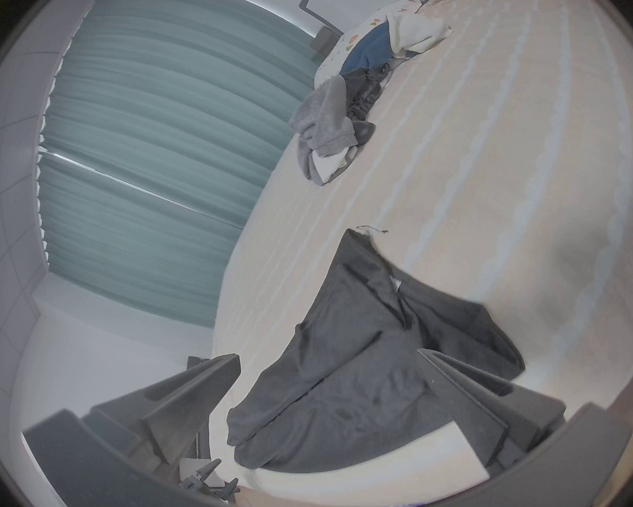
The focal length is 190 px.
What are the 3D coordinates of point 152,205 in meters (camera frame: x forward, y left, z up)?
(1.374, 1.485, 0.450)

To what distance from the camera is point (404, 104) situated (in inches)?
10.83

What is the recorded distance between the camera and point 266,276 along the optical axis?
56.1 centimetres

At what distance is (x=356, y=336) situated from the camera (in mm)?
202

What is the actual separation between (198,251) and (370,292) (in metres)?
1.99

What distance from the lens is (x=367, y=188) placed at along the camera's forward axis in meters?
0.29

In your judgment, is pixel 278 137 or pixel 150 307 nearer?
pixel 278 137

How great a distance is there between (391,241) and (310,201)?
11.36 inches

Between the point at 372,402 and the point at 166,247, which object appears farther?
the point at 166,247

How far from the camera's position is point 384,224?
0.769ft

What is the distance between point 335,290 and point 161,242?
2.07 metres

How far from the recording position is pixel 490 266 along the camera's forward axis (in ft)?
0.39

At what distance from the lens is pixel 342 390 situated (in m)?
0.18

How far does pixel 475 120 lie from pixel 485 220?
137 mm

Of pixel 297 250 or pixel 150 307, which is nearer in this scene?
pixel 297 250

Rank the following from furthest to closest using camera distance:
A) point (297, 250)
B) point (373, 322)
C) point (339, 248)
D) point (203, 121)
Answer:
1. point (203, 121)
2. point (297, 250)
3. point (339, 248)
4. point (373, 322)

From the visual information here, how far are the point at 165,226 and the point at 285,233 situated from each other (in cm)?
168.8

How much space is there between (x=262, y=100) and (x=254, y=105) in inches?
2.73

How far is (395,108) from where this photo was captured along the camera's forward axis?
29.5 centimetres

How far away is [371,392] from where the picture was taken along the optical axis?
0.15 meters

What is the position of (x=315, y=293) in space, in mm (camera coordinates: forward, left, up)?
(313, 3, -68)

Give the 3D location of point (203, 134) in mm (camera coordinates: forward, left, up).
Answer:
(1226, 890, 938)

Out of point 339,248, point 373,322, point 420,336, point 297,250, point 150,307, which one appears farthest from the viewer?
point 150,307
